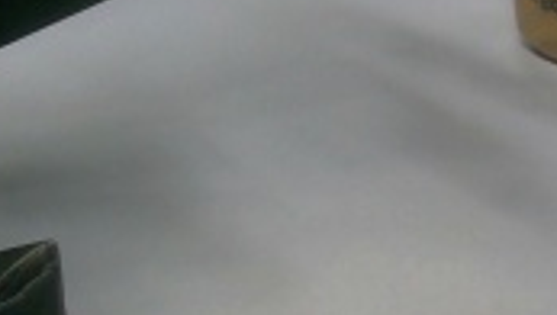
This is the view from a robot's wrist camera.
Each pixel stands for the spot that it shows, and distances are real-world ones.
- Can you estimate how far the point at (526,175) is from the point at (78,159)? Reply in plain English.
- The distance separating the point at (78,159) and the point at (526,175) is roughly 219 mm.
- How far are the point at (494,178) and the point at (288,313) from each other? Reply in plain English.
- The Euclidean distance from the point at (494,178) to the point at (288,313) measures 96 mm.
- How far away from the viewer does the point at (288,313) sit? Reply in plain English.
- The point at (288,313) lies at roughly 240 mm from the camera.
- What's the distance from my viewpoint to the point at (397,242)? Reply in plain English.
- The z-distance from the camera to the point at (397,242) is 253 mm.
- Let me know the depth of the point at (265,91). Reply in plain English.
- The point at (265,91) appears at a camera distance of 366 mm.
